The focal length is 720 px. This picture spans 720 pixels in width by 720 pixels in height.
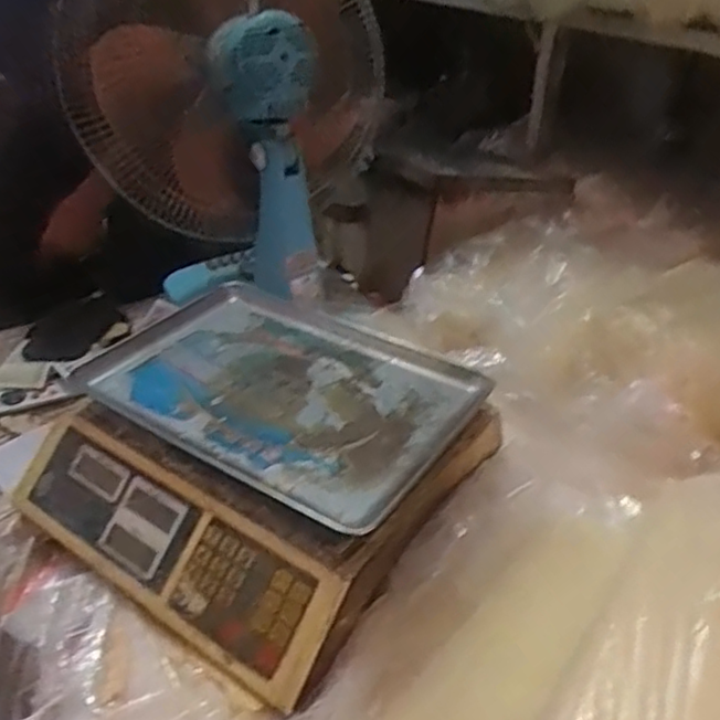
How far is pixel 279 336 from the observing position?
75.0 cm

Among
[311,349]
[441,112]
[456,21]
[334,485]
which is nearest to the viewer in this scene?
[334,485]

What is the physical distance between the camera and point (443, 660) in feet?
1.78

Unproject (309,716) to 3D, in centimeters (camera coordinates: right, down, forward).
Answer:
(-3.4, 24.0, 49.6)

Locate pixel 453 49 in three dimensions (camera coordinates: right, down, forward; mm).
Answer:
(187, -623, 1416)

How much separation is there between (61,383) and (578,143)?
84.7cm

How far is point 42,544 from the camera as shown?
65.4cm

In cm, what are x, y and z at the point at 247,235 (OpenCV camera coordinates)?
(-16.2, -18.0, 102.6)

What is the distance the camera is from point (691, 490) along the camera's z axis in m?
0.54

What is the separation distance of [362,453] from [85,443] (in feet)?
0.83

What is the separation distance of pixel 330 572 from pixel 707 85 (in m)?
1.32

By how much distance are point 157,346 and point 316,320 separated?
0.17m

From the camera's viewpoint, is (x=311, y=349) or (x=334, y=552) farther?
(x=311, y=349)

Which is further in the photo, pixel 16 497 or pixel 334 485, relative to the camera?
pixel 16 497

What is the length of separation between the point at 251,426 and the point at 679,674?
0.36 metres

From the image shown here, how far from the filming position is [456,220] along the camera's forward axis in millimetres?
972

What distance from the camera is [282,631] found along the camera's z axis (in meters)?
0.52

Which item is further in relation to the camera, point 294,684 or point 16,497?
point 16,497

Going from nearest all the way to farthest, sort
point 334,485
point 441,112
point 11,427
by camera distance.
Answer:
point 334,485, point 11,427, point 441,112

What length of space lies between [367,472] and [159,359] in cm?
25.9

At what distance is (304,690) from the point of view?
0.51 metres

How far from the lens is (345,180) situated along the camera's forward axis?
101.5 cm

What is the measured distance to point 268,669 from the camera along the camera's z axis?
51.5cm
